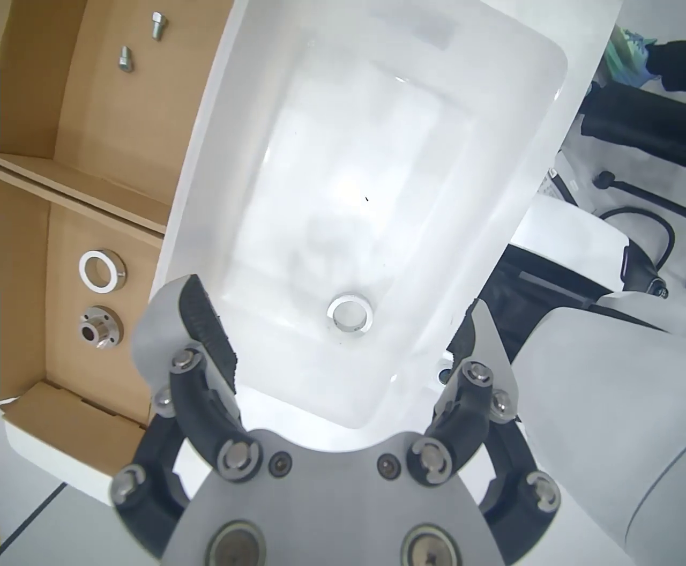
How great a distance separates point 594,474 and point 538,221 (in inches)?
21.72

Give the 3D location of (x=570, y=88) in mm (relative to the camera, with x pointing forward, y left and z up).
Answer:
(213, -219, 183)

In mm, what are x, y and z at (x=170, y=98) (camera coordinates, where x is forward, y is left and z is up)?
(237, 160, 184)

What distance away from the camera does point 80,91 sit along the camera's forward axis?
9.41 inches

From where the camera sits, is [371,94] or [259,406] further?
[259,406]

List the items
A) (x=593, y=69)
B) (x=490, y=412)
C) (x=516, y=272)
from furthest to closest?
(x=516, y=272), (x=593, y=69), (x=490, y=412)

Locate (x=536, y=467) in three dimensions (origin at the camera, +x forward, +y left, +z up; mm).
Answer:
(66, -56, -50)

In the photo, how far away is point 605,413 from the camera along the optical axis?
0.20 meters

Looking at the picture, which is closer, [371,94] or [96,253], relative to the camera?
[371,94]

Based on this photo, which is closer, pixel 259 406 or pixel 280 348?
pixel 280 348

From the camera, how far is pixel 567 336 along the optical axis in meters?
0.27

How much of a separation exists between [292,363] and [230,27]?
12.03 inches

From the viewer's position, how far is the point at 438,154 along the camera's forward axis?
23.9cm

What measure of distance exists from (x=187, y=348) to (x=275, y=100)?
0.25m

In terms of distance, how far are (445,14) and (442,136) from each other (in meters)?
0.10

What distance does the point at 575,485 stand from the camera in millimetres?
214

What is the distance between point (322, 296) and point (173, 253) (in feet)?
0.49

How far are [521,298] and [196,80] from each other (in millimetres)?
789

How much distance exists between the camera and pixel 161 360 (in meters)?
0.08

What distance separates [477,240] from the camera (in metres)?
0.26

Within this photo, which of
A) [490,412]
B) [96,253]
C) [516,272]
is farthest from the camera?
[516,272]

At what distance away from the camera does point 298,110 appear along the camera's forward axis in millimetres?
236

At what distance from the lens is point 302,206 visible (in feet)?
0.85
